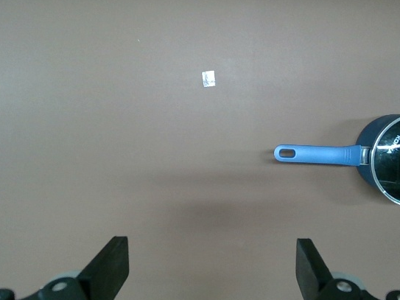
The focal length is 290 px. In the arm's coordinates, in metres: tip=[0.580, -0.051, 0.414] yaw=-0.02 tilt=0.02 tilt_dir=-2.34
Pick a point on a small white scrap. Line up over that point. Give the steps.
Small white scrap: pixel (209, 79)
Spot straight below the gripper: (229, 144)
Gap right in the picture ~ -0.038 m
Gap up in the picture ~ 0.132 m
Picture right, in the arm's axes = (cos(yaw), sin(yaw)) = (cos(-0.02), sin(-0.02)) = (1.000, -0.020)
Picture up, in the arm's axes = (-sin(yaw), cos(yaw)) = (0.020, 1.000)
Move = gap right * picture right + gap up * picture up = -0.038 * (1.000, -0.020) + 0.132 * (0.020, 1.000) = (-0.035, 0.133) m
New position = tip + move = (0.580, -0.051) + (-0.035, 0.133) = (0.545, 0.082) m
Distance to move = sqrt((-0.035)**2 + 0.133**2) = 0.138 m
Lined up before moving (within 0.02 m)? 0.138 >= 0.02, so no
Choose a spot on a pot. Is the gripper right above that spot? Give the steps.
Pot: pixel (371, 140)
Spot straight below the gripper: (229, 144)
Gap right in the picture ~ 0.260 m
Gap up in the picture ~ 0.012 m
Picture right, in the arm's axes = (cos(yaw), sin(yaw)) = (cos(-0.02), sin(-0.02)) = (1.000, -0.020)
Picture up, in the arm's axes = (-sin(yaw), cos(yaw)) = (0.020, 1.000)
Move = gap right * picture right + gap up * picture up = 0.260 * (1.000, -0.020) + 0.012 * (0.020, 1.000) = (0.260, 0.007) m
New position = tip + move = (0.580, -0.051) + (0.260, 0.007) = (0.840, -0.044) m
Distance to move = sqrt(0.260**2 + 0.007**2) = 0.260 m
Lined up (within 0.02 m)? 0.260 >= 0.02, so no
